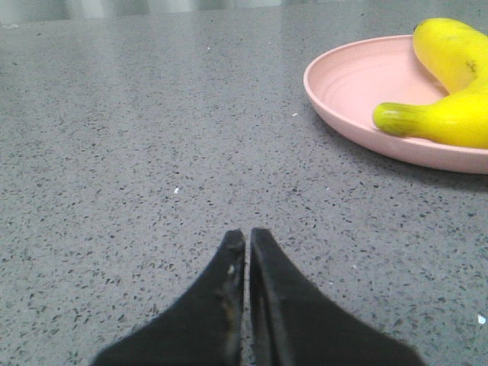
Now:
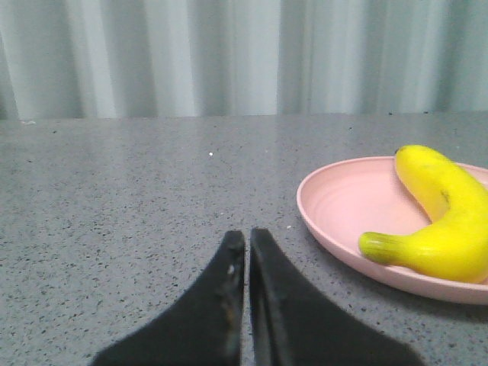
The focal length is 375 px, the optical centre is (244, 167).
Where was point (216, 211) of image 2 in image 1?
[216, 103]
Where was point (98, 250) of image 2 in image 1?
[94, 143]
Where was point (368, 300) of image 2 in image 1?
[381, 177]
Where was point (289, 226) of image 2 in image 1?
[295, 114]
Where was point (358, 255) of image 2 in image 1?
[372, 129]
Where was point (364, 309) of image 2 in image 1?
[376, 186]
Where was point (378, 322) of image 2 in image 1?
[391, 197]
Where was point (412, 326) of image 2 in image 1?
[428, 199]
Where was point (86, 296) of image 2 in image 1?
[85, 186]
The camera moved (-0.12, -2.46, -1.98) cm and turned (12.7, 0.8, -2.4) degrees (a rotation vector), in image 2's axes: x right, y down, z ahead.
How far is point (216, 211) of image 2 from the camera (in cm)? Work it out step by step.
Same point in image 1: (216, 103)
Lens distortion: small
Corrected for the turn = (216, 103) rotated by (-12.7, -0.8, 2.4) degrees = (212, 185)
Shift in y = 185 - 211 = -26 px
Pixels from centre = 185 - 167 = 18 px
Depth = (focal length * move down - pixels from centre * move ahead) / shift = (375 * (-2.46) - 18 * (-1.98)) / (-26) = (-922.5 - (-35.64)) / (-26) = -886.86 / (-26) = 34.1 cm
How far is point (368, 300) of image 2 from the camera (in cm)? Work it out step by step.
Same point in image 1: (381, 177)
Lens distortion: small
Corrected for the turn = (381, 177) rotated by (-12.7, -0.8, 2.4) degrees = (377, 268)
Shift in y = 268 - 300 = -32 px
Pixels from centre = 268 - 167 = 101 px
Depth = (focal length * move down - pixels from centre * move ahead) / shift = (375 * (-2.46) - 101 * (-1.98)) / (-32) = (-922.5 - (-199.98)) / (-32) = -722.52 / (-32) = 22.6 cm
